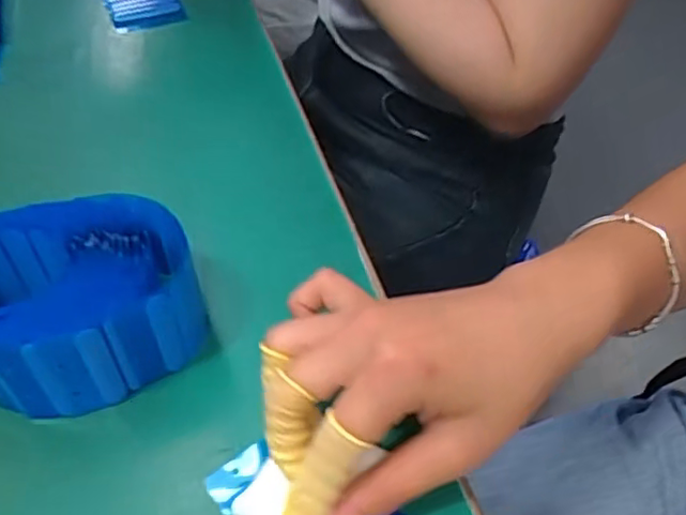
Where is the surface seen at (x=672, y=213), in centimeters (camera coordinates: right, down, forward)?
(18.2, -2.4, 35.3)

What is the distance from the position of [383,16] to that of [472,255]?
0.265 meters

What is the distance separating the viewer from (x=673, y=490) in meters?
0.373

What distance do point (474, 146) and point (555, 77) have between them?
17.0cm

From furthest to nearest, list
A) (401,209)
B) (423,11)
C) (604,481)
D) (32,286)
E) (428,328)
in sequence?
1. (401,209)
2. (423,11)
3. (604,481)
4. (32,286)
5. (428,328)

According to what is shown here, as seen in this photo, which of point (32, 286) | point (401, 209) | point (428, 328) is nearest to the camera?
point (428, 328)

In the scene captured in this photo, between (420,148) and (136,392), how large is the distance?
1.383 ft

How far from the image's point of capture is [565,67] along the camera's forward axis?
47.0 centimetres

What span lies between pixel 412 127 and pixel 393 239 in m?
0.110

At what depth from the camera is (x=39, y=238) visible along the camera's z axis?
0.289m

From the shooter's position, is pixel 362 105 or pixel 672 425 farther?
pixel 362 105

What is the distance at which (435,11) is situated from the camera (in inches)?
20.46

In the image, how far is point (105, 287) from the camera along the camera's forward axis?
10.50 inches

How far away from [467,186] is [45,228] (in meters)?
0.441

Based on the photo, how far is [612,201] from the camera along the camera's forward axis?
2.514 feet

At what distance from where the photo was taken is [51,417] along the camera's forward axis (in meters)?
0.287

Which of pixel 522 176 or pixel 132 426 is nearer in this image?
pixel 132 426

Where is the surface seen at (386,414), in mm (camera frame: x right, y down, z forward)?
(15, 54, 222)

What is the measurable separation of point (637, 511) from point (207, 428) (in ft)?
0.835

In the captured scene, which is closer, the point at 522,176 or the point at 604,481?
the point at 604,481

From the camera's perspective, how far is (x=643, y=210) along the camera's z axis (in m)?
0.359

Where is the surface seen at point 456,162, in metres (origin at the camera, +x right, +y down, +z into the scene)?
(0.112, -0.093, 0.642)

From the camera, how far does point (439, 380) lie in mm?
223
